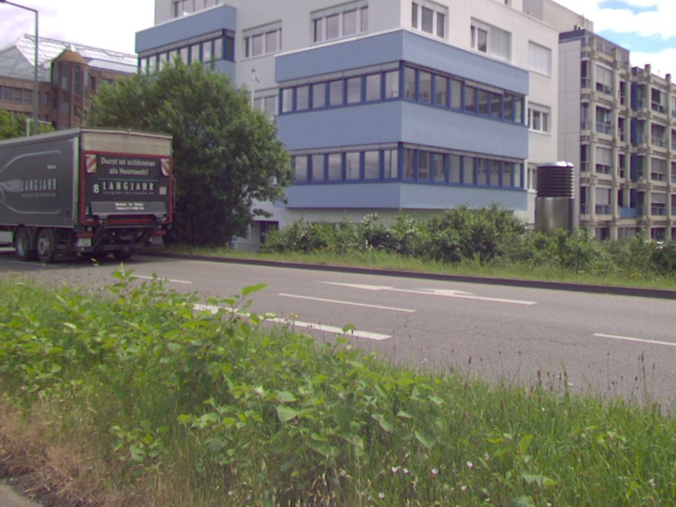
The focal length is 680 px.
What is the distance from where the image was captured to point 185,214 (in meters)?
18.1

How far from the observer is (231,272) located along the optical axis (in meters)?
16.2

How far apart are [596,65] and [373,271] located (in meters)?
49.8

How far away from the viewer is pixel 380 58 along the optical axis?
31.0 meters

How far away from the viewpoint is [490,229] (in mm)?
20819

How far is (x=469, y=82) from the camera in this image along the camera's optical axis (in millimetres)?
34059

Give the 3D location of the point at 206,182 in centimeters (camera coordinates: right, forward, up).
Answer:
(-407, 2161, 219)

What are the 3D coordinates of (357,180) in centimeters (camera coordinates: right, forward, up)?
(98, 3373, 352)

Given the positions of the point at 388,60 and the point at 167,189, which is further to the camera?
the point at 388,60

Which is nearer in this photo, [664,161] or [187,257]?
[187,257]

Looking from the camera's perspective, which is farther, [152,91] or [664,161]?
[664,161]

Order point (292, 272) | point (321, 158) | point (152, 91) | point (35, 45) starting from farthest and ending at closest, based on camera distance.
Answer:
point (321, 158)
point (35, 45)
point (152, 91)
point (292, 272)

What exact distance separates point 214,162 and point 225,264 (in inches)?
132

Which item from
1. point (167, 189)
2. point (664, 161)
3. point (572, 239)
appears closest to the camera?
point (167, 189)

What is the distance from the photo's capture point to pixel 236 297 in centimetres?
1149

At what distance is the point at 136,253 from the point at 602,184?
160 ft

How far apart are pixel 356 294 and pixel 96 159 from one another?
27.3ft

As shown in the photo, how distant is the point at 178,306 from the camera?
1058cm

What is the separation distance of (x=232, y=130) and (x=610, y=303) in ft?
45.0

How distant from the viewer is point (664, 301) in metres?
10.2

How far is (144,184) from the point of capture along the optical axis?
57.7 ft

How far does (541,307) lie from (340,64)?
25.2 m

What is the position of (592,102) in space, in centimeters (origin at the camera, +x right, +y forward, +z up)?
(2176, 5578, 1249)
